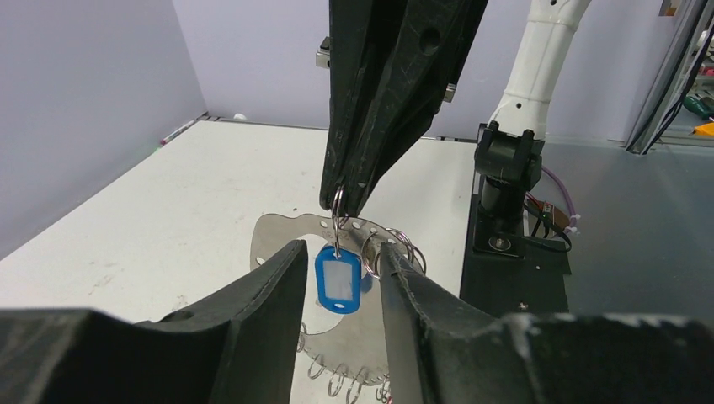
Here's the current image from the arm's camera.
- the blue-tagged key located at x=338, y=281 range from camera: 18.1 cm
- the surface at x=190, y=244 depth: 58.0 cm
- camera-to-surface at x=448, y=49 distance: 15.8 cm
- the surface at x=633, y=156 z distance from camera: 69.5 cm
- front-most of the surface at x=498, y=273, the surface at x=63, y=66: the surface at x=498, y=273
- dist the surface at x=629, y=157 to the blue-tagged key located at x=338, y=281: 75.3 cm
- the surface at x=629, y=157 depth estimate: 69.3 cm
